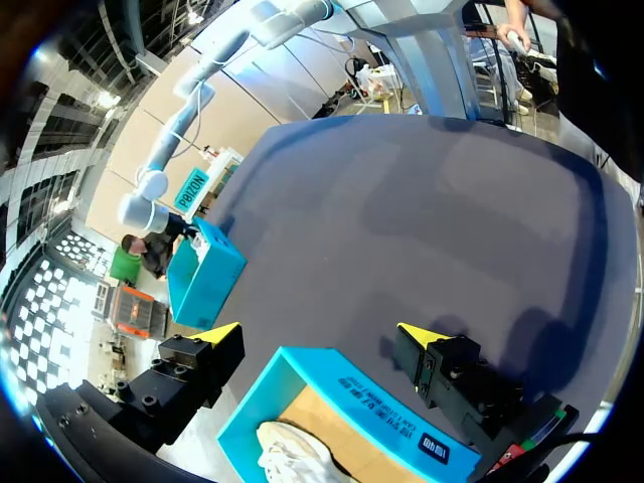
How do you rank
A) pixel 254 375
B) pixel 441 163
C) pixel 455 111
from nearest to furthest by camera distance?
pixel 441 163 → pixel 254 375 → pixel 455 111

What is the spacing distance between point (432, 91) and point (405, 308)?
0.824 metres

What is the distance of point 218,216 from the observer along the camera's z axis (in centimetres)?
97.7

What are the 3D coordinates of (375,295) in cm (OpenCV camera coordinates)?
(10.2, 8.9, 37.4)

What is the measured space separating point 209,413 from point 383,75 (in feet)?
9.713

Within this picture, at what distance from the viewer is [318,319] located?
0.422 metres

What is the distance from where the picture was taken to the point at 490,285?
257 millimetres

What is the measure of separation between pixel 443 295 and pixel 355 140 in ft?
1.687

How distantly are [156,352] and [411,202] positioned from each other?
4937 mm

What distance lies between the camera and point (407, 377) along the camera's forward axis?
0.907ft

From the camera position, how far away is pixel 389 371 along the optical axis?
0.298m

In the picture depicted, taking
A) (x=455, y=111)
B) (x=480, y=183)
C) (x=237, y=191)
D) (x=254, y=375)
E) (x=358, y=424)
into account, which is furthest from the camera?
(x=237, y=191)

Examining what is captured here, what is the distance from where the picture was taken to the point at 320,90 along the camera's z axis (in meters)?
2.225

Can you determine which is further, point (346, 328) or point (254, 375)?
point (254, 375)

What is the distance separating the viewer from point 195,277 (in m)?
0.546

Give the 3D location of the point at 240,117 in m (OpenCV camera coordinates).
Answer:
(-0.867, -1.417, 1.906)

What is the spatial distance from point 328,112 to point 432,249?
2718 mm

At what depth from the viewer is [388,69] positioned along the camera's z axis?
1.724 metres

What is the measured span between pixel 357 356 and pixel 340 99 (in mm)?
3084

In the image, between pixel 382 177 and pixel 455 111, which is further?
pixel 455 111

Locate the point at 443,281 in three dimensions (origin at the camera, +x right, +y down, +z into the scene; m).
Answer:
(0.207, 0.058, 0.312)

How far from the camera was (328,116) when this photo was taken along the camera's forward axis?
2378 mm

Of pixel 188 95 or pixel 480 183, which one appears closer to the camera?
pixel 480 183
